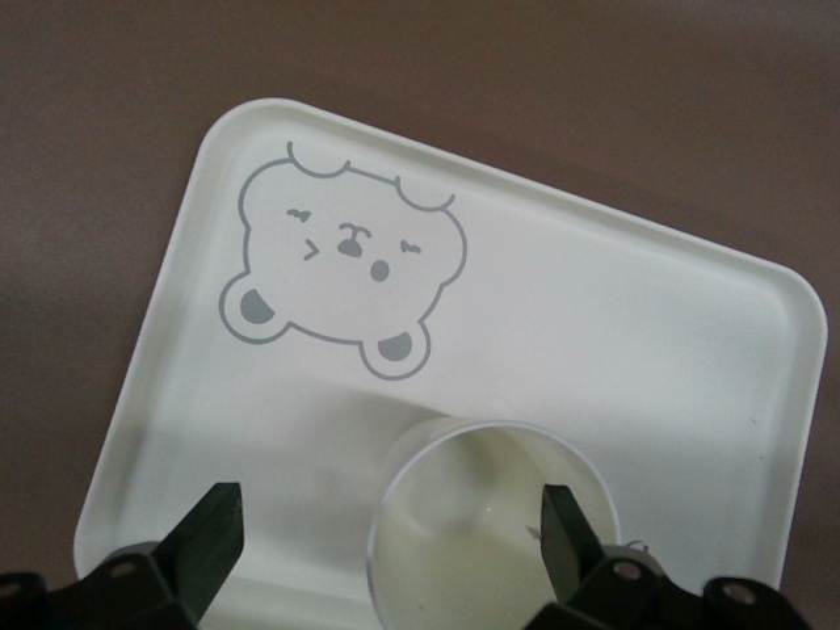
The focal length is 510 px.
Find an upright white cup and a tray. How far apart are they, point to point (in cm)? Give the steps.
Upright white cup: pixel (492, 525), depth: about 22.2 cm
Tray: pixel (629, 327), depth: about 24.6 cm
Difference across the image: about 11.1 cm
Depth difference = 24.6 - 22.2 = 2.4 cm
Straight-line distance = sqrt(difference across the image^2 + depth difference^2) = sqrt(11.1^2 + 2.4^2) = 11.4 cm
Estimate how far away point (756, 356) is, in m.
0.26
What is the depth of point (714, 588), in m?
0.10
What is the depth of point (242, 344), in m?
0.22
